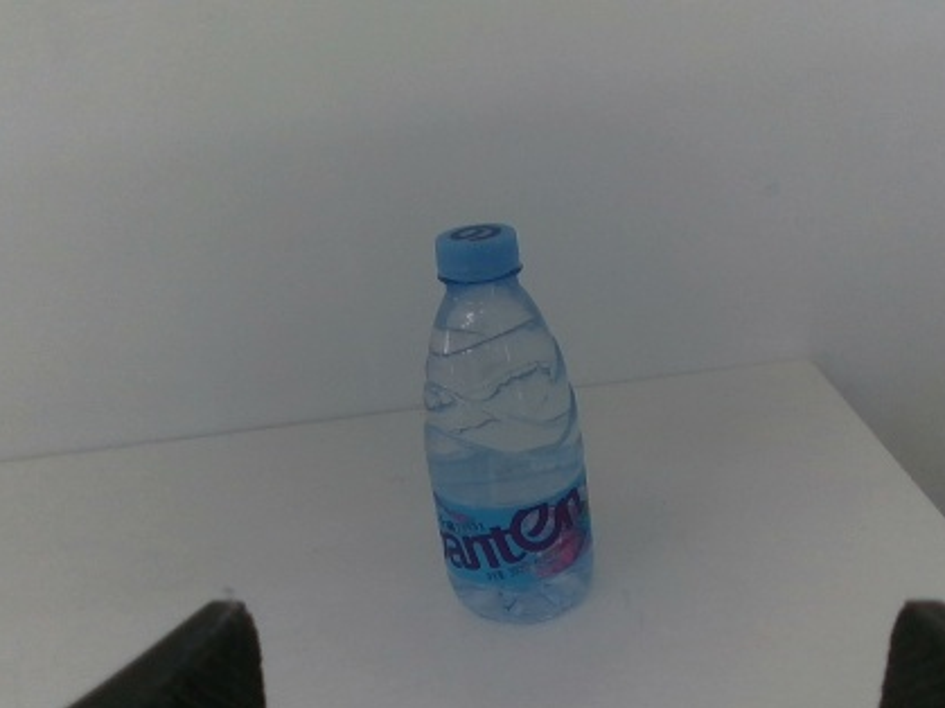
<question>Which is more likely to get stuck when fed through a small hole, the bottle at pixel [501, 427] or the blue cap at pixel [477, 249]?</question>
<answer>the bottle</answer>
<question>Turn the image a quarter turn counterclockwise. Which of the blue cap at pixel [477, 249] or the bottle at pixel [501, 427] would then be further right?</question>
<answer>the bottle</answer>
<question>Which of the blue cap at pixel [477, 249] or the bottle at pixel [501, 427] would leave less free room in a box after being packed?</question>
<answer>the bottle</answer>
